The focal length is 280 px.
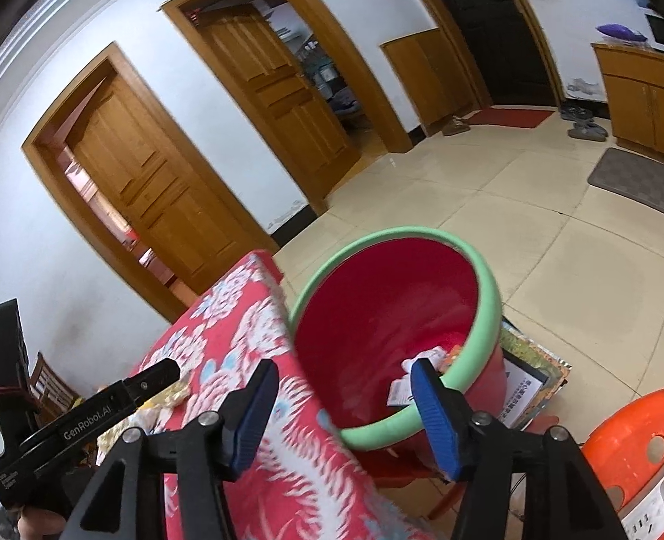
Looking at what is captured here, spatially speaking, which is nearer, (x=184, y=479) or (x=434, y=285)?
(x=184, y=479)

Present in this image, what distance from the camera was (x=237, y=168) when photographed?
65.14 inches

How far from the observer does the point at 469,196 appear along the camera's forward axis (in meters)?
1.212

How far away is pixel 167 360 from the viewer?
0.171 m

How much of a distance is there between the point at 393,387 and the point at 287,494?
0.314 metres

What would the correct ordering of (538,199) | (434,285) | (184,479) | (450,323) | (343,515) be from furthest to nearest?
1. (538,199)
2. (450,323)
3. (434,285)
4. (343,515)
5. (184,479)

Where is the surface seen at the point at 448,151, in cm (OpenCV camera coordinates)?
(79.1, -83.7, 170.4)

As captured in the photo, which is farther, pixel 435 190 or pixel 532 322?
pixel 435 190

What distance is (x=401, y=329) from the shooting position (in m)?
0.419

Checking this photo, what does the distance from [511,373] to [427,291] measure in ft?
0.623

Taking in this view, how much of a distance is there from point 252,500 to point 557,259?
0.990 meters

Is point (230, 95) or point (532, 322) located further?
point (230, 95)

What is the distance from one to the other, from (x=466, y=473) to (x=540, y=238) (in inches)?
41.02

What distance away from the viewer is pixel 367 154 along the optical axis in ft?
8.322

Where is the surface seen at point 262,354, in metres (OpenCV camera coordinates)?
(-0.072, 0.085, 0.274)

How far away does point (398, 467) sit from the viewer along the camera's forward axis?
0.275m

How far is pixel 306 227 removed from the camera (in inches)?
78.21

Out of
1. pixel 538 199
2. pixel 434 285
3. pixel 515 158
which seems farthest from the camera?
pixel 515 158

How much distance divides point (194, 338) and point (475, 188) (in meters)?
1.344

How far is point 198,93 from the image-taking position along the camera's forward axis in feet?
4.490

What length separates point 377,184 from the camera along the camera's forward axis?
1876mm

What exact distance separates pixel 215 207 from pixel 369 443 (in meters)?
2.007

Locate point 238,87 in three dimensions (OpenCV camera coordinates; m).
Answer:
(-0.600, -1.174, 1.457)
